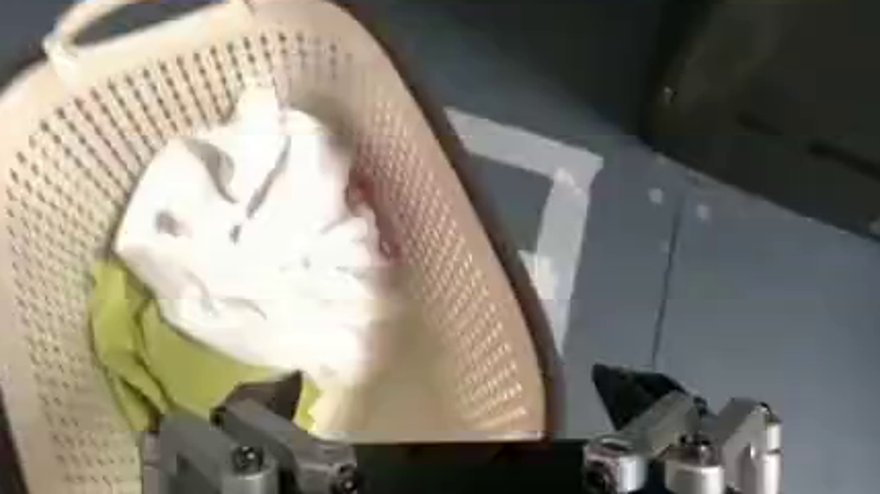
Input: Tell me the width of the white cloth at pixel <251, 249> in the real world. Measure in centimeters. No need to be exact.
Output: 21 cm
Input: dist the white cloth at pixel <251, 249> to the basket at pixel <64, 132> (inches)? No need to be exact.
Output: 6 in
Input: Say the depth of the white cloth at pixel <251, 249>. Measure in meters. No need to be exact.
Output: 0.50 m
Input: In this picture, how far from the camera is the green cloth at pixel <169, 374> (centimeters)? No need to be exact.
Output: 48 cm
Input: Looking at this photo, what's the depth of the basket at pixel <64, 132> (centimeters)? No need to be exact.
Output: 49 cm
